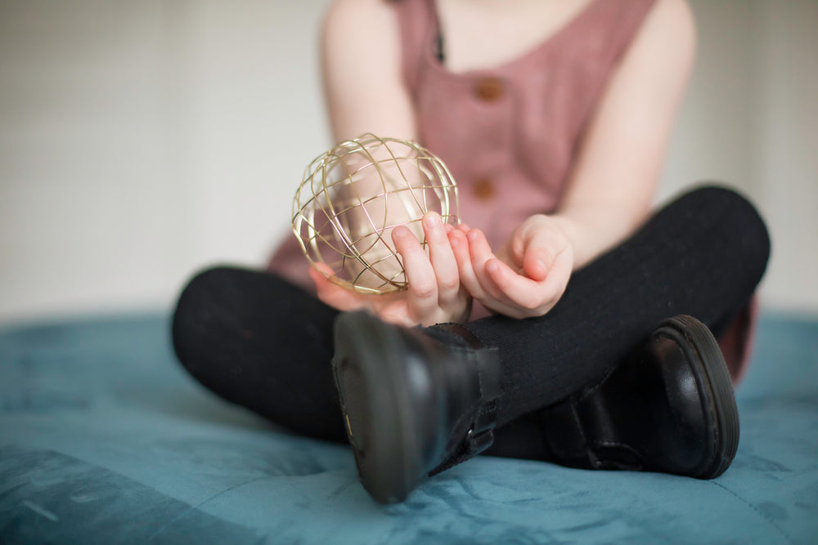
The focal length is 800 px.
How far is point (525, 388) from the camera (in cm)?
45.6
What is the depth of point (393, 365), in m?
0.358
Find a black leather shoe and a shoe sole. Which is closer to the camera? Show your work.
Black leather shoe: pixel (653, 410), depth ≈ 44.3 cm
Shoe sole: pixel (376, 405), depth ≈ 35.7 cm
Depths: 35.7 < 44.3
Answer: shoe sole
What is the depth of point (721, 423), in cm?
41.9
